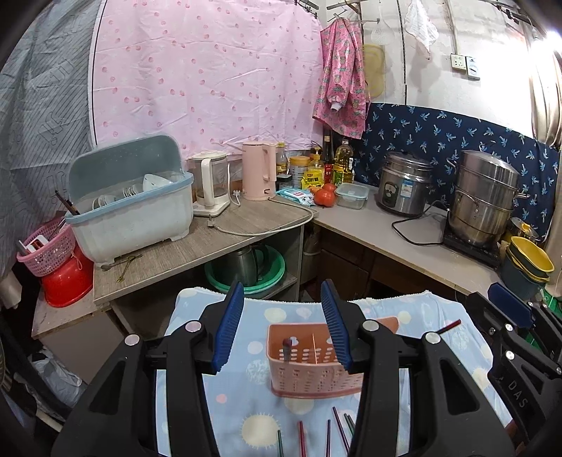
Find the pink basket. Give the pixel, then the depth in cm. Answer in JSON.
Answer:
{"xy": [309, 373], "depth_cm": 23.2}

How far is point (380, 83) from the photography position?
0.996 meters

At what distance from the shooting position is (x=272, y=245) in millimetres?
1024

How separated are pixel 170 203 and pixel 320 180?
71.4cm

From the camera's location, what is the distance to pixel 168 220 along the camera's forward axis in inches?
22.05

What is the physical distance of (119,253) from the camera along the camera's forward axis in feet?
1.614

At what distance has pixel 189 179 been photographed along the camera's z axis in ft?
1.876

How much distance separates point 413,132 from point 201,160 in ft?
3.398

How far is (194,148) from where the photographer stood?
2.532 feet

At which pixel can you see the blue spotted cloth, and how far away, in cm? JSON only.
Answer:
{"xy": [225, 387], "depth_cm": 29.6}

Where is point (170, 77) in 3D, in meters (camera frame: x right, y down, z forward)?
(-0.405, -0.550, 0.572)

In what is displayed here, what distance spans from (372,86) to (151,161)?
1.265 meters

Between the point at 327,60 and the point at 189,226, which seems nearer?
the point at 189,226

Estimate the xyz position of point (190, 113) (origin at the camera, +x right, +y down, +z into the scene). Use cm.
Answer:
(-35.2, -44.4, 69.8)

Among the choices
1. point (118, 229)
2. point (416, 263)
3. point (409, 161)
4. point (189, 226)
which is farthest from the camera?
point (409, 161)

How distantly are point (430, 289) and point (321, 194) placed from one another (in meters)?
0.594

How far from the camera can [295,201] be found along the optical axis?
0.923 metres

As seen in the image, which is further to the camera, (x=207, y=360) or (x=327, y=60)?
(x=327, y=60)

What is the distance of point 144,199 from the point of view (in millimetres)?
478
